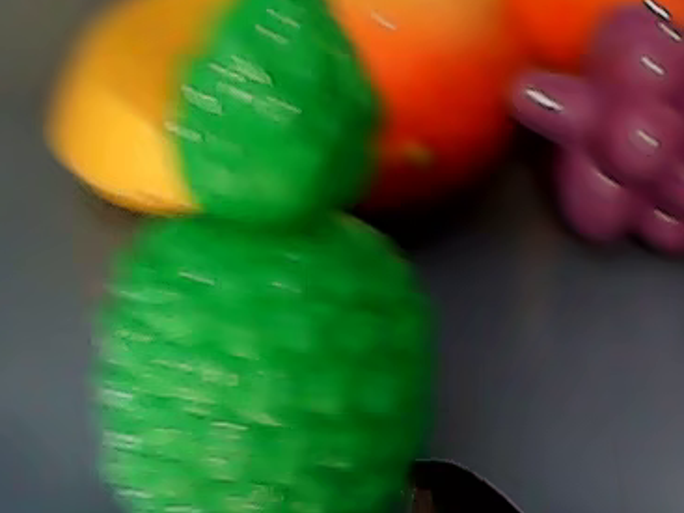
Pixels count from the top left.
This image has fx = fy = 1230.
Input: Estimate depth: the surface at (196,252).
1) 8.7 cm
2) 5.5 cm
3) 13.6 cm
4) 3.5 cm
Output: 3) 13.6 cm
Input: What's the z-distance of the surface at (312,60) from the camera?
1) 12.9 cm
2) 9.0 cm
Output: 1) 12.9 cm
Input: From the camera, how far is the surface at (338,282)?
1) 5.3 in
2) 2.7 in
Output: 1) 5.3 in
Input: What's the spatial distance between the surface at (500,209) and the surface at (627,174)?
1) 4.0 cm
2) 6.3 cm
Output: 1) 4.0 cm
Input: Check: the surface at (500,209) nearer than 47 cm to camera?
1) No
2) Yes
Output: 2) Yes
